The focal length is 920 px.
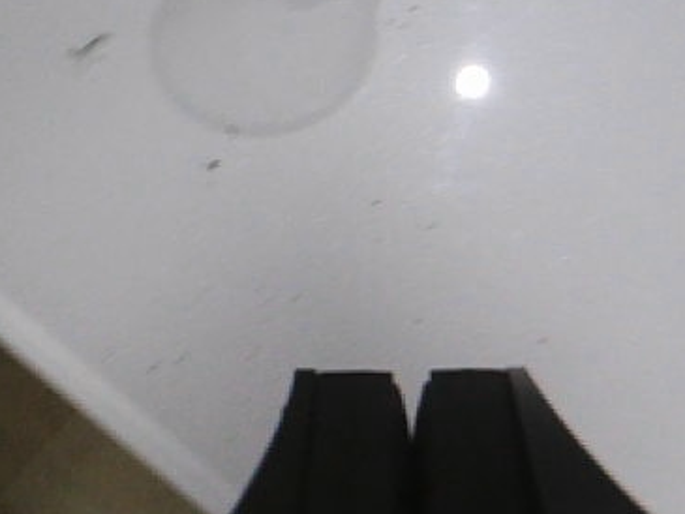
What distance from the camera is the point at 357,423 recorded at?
10.5 centimetres

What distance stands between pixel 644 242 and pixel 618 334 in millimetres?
39

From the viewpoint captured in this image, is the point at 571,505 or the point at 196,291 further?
the point at 196,291

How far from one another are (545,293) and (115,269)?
0.159 metres

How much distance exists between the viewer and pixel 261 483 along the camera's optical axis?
0.094 m

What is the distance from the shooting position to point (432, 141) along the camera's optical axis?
0.366 meters

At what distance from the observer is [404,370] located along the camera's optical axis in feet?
1.091

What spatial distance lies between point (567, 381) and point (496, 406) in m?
0.233

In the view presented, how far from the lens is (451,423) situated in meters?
0.106

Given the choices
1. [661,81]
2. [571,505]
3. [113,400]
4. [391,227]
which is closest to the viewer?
[571,505]

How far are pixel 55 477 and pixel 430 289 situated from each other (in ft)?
2.542

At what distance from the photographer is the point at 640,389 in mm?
331

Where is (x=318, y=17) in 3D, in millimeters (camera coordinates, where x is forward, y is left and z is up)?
(386, 10, 101)

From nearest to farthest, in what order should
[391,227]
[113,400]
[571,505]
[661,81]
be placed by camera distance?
1. [571,505]
2. [113,400]
3. [391,227]
4. [661,81]

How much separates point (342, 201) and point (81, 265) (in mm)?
99

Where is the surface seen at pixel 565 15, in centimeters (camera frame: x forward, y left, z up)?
(39.0, -9.7, 10.4)

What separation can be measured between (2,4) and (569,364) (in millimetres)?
269

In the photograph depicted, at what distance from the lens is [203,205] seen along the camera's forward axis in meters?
0.355

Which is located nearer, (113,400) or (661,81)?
(113,400)

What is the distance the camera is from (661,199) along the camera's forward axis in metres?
0.358

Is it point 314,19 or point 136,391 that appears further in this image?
point 314,19

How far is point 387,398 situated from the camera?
10.9cm

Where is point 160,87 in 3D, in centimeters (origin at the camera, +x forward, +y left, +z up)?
(37.3, 7.3, 6.8)
